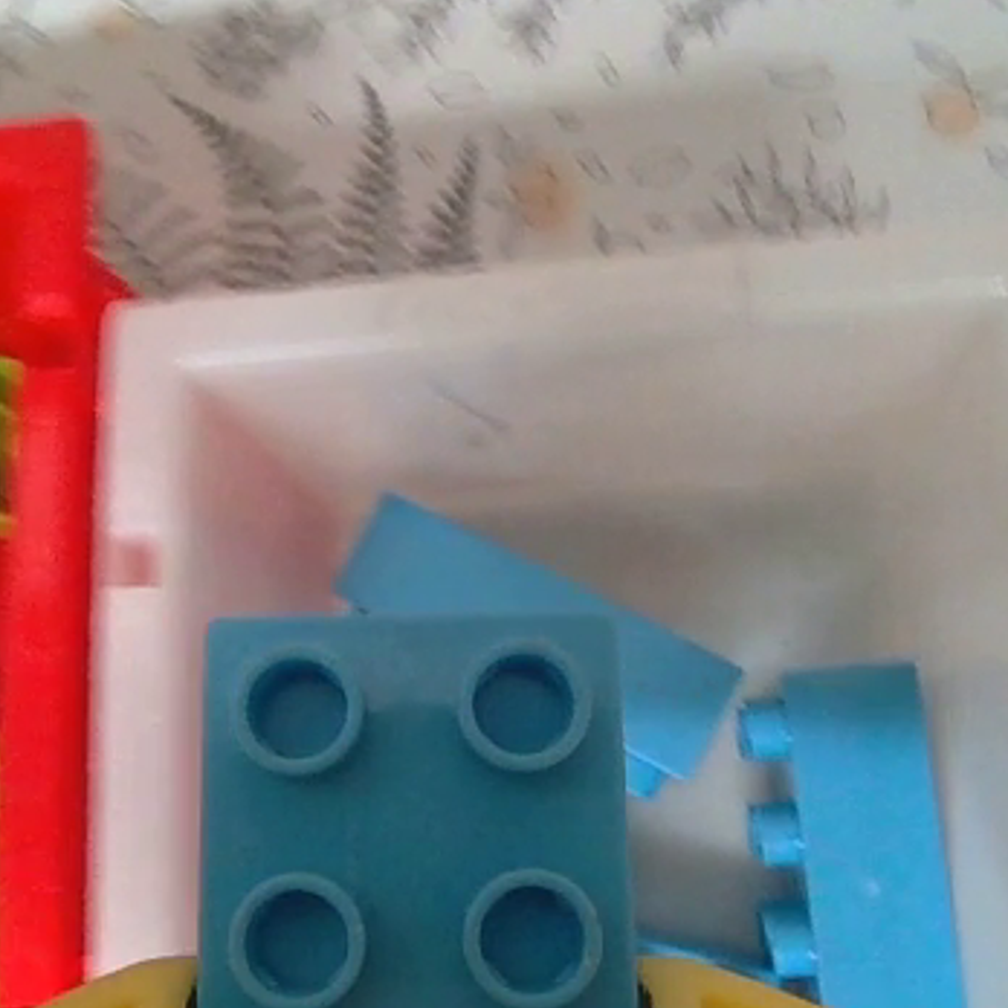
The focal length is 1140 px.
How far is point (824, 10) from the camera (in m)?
0.220
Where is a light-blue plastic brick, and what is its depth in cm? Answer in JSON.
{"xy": [873, 937], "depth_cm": 15.8}
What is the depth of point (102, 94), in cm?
25.0
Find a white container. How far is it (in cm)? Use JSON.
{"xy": [829, 450], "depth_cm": 17.8}
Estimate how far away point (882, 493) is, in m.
0.191
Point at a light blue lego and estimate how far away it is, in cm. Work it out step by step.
Position in the image: (415, 994)
Edge pixels: (201, 950), (632, 950)
Span in pixels = 632 − 201 = 431 px
Physical span ≈ 3.1 cm
Depth = focal length × physical span / span in pixels = 1140 × 3.1 / 431 = 8.2 cm
